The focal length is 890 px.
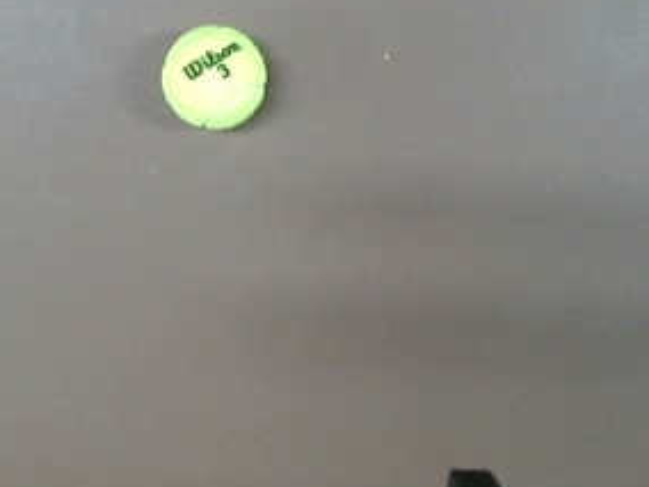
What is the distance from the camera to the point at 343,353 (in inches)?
26.10

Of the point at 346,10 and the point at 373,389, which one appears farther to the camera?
the point at 373,389

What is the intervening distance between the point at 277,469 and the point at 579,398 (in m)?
0.231

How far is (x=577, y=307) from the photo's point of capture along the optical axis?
2.217 ft

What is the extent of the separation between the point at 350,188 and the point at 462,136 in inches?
3.49

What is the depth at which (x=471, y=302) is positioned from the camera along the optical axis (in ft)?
2.187

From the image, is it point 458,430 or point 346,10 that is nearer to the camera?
point 346,10

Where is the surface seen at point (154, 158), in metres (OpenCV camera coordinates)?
(-0.122, -0.060, 0.623)

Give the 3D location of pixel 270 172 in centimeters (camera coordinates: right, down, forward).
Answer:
(-3.9, -5.1, 63.4)

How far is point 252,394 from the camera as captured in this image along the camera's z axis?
26.02 inches

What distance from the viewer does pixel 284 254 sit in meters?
0.645

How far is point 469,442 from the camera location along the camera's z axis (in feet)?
2.248

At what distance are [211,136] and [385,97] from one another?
0.416 feet

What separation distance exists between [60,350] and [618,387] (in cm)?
41.5

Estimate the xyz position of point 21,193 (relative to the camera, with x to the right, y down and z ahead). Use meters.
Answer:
(-0.217, -0.036, 0.617)

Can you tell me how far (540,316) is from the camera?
2.212 feet

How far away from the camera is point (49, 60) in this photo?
23.75 inches

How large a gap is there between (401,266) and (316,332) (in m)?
0.078

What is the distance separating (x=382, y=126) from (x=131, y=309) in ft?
0.737

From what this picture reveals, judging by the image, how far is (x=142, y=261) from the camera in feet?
2.083
